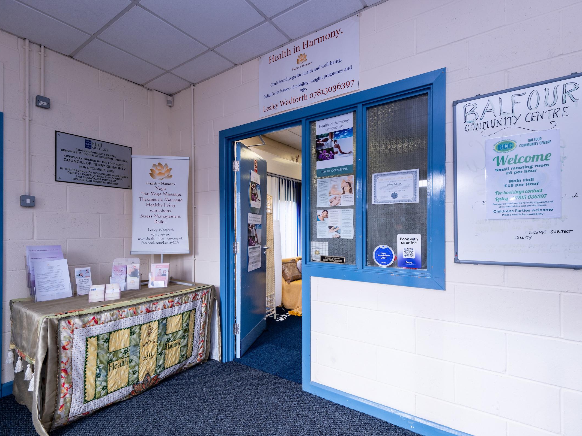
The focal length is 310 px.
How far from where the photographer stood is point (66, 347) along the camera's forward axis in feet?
6.33

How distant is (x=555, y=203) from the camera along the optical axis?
1.44m

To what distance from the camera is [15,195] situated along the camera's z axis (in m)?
2.38

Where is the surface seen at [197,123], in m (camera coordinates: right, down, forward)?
(-0.93, -0.95, 3.11)

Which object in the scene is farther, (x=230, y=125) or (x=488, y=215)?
(x=230, y=125)

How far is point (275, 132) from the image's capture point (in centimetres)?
447

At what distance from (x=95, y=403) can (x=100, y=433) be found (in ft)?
0.72

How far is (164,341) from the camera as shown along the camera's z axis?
245 centimetres

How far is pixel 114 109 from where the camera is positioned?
9.72ft

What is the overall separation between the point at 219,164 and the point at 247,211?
524 millimetres

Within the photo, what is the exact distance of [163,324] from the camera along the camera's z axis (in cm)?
243

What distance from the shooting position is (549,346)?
1.46m

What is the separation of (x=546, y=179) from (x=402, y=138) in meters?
0.78

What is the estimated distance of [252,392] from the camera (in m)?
2.33

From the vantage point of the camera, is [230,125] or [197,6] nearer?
[197,6]

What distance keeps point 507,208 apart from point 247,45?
2.18 m

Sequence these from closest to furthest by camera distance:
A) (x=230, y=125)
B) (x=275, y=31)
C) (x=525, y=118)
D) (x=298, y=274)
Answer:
(x=525, y=118)
(x=275, y=31)
(x=230, y=125)
(x=298, y=274)

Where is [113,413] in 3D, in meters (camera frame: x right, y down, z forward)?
(-1.18, 1.30, 2.10)

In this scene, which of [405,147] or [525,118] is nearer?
[525,118]

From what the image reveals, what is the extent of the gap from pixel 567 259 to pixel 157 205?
9.65ft

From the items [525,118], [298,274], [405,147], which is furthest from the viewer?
[298,274]

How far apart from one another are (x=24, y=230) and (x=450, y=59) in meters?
3.18

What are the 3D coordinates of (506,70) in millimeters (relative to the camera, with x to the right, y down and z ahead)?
(1133, -778, 1574)
